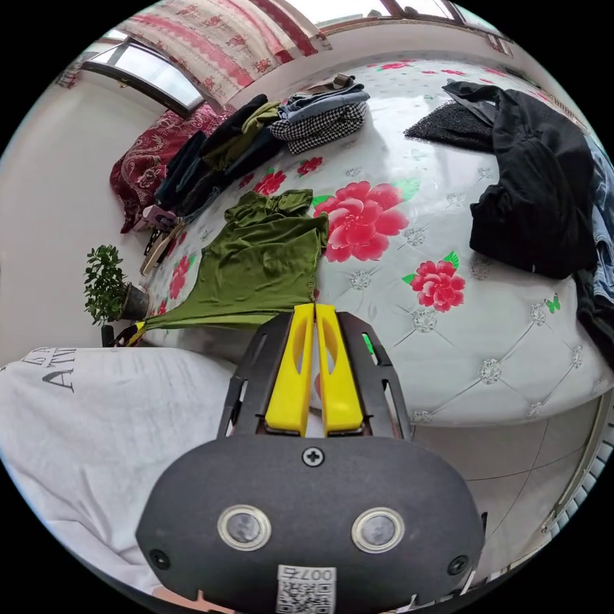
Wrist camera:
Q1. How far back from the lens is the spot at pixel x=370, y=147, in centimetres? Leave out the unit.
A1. 36.7

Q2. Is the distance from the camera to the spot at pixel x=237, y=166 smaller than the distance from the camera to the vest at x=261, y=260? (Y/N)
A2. N

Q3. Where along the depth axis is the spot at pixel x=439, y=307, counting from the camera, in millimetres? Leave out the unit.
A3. 226

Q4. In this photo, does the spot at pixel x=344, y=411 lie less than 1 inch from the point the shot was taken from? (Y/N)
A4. N

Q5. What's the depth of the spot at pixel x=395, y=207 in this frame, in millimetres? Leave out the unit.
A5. 295

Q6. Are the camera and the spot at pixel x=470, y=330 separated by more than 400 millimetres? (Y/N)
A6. N

